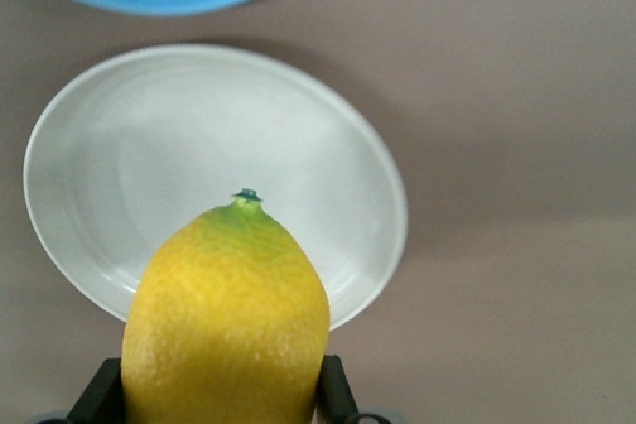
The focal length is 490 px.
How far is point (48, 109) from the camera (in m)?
0.22
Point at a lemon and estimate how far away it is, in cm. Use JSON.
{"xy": [227, 331], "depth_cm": 12.0}
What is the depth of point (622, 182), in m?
0.23
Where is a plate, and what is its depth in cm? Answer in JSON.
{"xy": [148, 141], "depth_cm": 24.4}
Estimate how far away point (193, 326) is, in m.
0.12
